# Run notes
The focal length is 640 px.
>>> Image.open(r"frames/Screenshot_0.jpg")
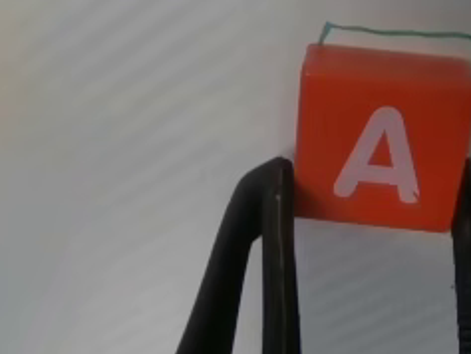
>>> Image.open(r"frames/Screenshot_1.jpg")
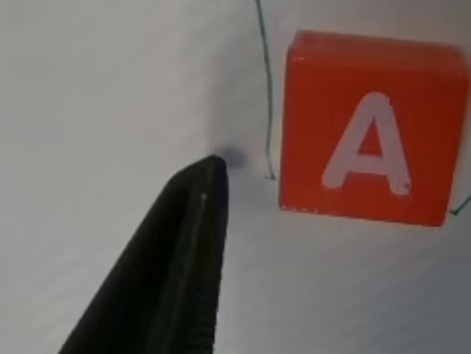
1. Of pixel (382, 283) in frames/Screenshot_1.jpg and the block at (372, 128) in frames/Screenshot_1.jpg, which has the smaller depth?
the block at (372, 128) in frames/Screenshot_1.jpg
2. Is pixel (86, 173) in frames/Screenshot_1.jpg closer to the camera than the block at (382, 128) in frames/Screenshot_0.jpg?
no
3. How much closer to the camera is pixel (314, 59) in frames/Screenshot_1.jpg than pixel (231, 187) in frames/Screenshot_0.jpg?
3.2 cm
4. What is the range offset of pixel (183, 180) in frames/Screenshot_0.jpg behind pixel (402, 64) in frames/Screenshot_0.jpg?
2.4 cm
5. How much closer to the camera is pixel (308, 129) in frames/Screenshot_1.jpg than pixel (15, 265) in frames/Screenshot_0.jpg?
4.6 cm
